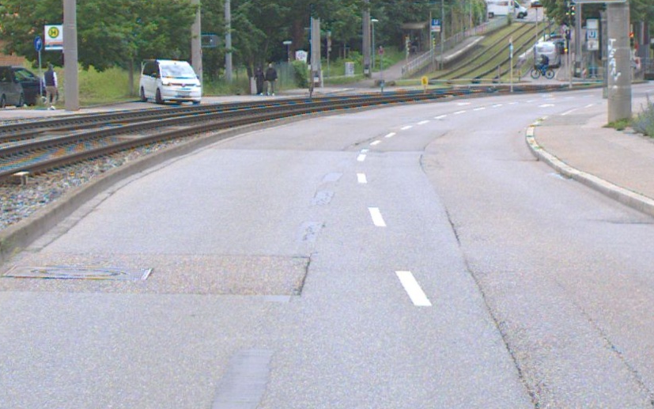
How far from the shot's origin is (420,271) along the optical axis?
20.5 metres

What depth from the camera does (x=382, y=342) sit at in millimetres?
15195

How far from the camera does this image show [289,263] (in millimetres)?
20700

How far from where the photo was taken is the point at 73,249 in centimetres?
2214

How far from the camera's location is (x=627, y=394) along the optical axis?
1300cm

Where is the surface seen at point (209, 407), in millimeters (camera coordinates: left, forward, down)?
(527, 12130, 896)

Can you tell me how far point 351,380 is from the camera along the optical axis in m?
13.4

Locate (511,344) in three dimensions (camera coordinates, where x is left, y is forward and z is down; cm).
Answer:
(-103, 1519, 78)

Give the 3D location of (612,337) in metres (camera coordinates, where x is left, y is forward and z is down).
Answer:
(-1.63, 15.49, 0.75)

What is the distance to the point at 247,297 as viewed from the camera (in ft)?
59.7

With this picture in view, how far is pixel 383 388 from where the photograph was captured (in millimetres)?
13001

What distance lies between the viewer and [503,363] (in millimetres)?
14233
